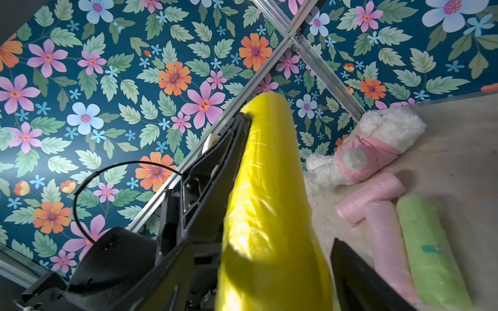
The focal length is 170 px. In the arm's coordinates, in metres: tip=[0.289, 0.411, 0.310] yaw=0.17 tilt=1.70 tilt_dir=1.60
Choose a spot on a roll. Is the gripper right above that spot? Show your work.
Roll: at (269, 201)
Going straight down, the gripper lands at: (258, 251)
Offset right in the image ≈ 0.026 m
Offset up in the image ≈ -0.003 m
Image right, in the arm's axes = (cos(yaw), sin(yaw)) = (cos(0.17), sin(0.17)) = (0.986, 0.169)
Image up, in the arm's axes = (-sin(yaw), cos(yaw)) = (-0.169, 0.986)
Move = offset right · image right + offset up · image up = 0.026 · (0.986, 0.169) + (-0.003) · (-0.169, 0.986) = (0.026, 0.001) m
New position = tip + move = (0.289, 0.411) + (0.026, 0.001) = (0.315, 0.412) m
Distance to move = √(0.026² + 0.001²) = 0.026 m
Lined up (within 0.02 m)? 0.026 ≥ 0.02, so no
